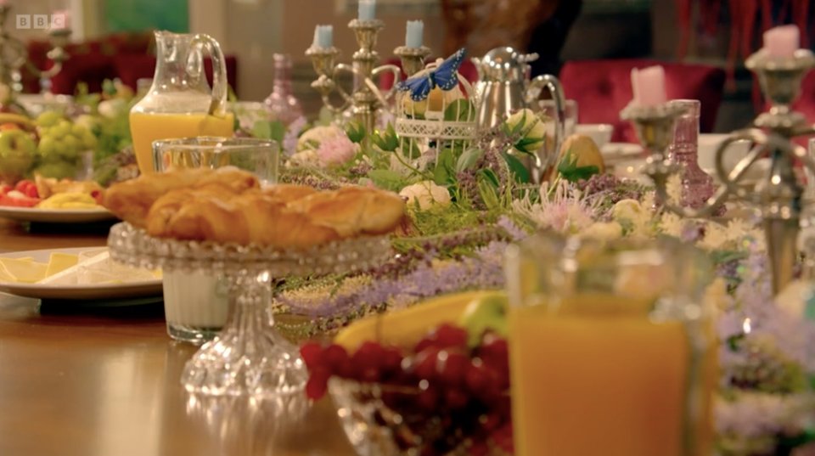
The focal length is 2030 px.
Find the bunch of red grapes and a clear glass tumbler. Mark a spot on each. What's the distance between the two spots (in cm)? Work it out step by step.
Bunch of red grapes: pixel (429, 389), depth ≈ 132.5 cm
Clear glass tumbler: pixel (200, 288), depth ≈ 176.2 cm
Offset in the image plane ≈ 20.2 cm
Depth offset = 176.2 - 132.5 = 43.7 cm
Distance = sqrt(offset in the image plane^2 + depth offset^2) = sqrt(20.2^2 + 43.7^2) = 48.1 cm
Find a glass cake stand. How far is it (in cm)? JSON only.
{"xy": [248, 301], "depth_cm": 161.5}
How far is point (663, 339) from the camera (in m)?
1.194
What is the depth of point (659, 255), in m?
1.194
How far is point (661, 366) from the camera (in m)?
1.199
